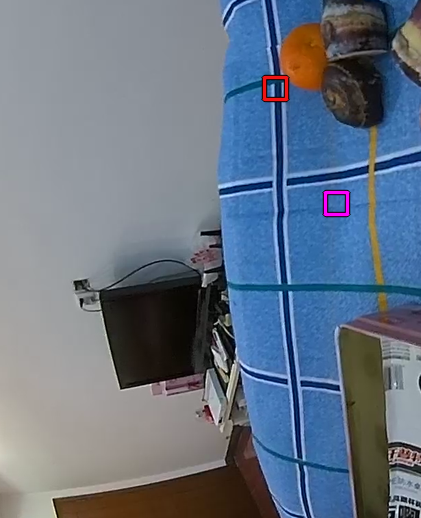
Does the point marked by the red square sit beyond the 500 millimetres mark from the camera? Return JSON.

{"estimate": false}

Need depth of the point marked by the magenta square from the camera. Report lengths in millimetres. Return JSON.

{"estimate_mm": 278}

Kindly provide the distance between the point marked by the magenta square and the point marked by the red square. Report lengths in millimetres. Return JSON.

{"estimate_mm": 100}

